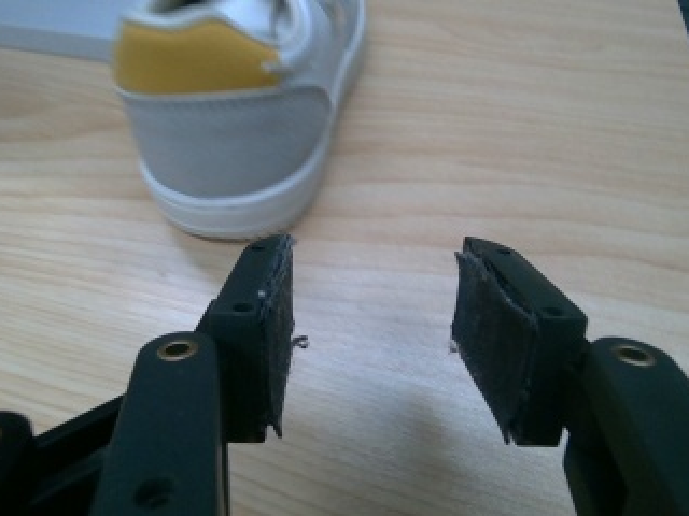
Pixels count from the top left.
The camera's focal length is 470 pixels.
- Distance of the spot at x=390, y=254 from the lens?
- Estimated at 15 centimeters.
- Camera-to-spot at x=431, y=308 range?
- Around 14 centimeters.
- How far does the spot at x=537, y=467 lie from the point of view of this shot?
- About 12 centimeters.
- Looking at this photo, what's the depth of the spot at x=207, y=177?
- I'd estimate 13 centimeters.
- Checking: how far is the spot at x=390, y=254 from the spot at x=453, y=377?
- 4 centimeters or so.
- Checking: how far is the spot at x=392, y=153 from the spot at x=414, y=424?
- My estimate is 10 centimeters.
- Estimate, in the real 3D scene, the distance from the spot at x=537, y=467 to the spot at x=207, y=177.
- My estimate is 12 centimeters.
- Is the spot at x=453, y=377 nearer to the camera than the spot at x=392, y=153, or the other way round?
- The spot at x=453, y=377 is nearer.
